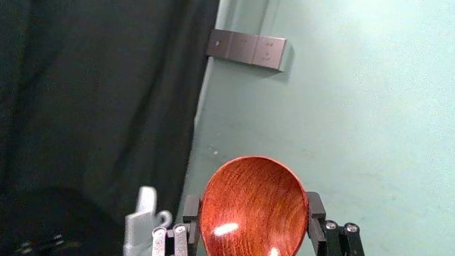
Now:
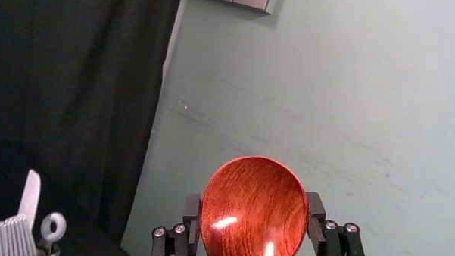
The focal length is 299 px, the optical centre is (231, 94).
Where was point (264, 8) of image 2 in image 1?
[277, 67]
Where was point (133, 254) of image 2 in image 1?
out of view
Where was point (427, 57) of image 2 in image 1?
[410, 99]
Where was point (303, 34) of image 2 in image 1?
[310, 86]
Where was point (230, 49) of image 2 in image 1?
[251, 101]
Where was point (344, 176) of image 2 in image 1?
[356, 203]
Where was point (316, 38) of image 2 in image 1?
[320, 88]
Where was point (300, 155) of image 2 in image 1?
[318, 187]
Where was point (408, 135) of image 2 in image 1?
[404, 162]
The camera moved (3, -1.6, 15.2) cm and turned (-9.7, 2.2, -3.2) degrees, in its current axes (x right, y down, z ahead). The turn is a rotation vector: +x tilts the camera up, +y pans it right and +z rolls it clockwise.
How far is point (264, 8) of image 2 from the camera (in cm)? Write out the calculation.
Same point in image 1: (277, 67)
Lens distortion: small
Without the rotation = (277, 67) rotated by (9.7, -2.2, 3.2) degrees = (269, 17)
Parallax in y = 17 - 8 = 9 px, too small to triangulate
Depth ~ 65.2 cm
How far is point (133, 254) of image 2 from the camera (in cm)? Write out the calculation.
Same point in image 1: out of view, so can't triangulate
Depth ~ 92.7 cm
